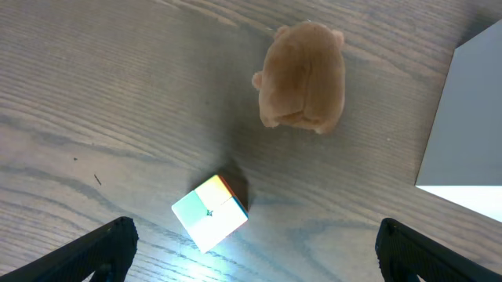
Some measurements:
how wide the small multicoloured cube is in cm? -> That'd be about 5.0 cm.
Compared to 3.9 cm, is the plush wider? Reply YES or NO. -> YES
